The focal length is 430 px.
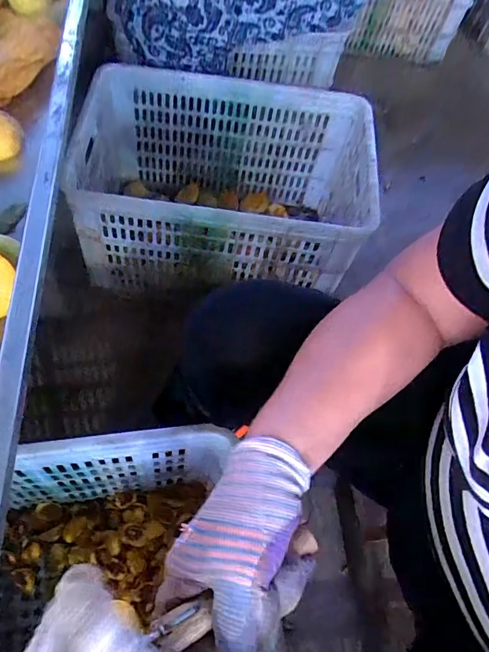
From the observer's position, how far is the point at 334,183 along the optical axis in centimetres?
110.5

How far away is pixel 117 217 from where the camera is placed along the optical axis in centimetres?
76.2

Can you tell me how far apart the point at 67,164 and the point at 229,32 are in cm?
46.6

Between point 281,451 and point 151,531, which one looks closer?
point 281,451

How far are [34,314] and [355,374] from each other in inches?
11.18

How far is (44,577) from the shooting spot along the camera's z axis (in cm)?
61.6

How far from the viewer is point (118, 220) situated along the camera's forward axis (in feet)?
2.523

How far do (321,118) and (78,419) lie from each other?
2.587 ft

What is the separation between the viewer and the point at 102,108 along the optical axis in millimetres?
937

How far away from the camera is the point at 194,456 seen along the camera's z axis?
582 millimetres

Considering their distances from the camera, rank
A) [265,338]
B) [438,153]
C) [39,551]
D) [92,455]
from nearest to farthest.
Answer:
1. [265,338]
2. [92,455]
3. [39,551]
4. [438,153]

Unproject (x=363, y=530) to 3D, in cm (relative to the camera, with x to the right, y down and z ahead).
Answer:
(20.0, 35.2, 72.3)

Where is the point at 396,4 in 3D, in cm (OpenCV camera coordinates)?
(43.7, -94.1, 152.9)

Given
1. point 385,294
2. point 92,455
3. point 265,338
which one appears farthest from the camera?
point 92,455

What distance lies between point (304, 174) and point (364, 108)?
0.226 m

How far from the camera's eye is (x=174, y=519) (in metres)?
0.675

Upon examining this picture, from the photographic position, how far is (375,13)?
4.844ft

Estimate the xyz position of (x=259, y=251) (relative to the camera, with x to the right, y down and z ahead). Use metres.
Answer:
(0.022, -0.125, 0.816)

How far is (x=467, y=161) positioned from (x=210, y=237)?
117.3cm

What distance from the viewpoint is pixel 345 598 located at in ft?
2.256

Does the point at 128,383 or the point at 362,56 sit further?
the point at 362,56

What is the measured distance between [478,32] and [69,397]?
1.743m

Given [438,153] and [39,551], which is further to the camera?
[438,153]
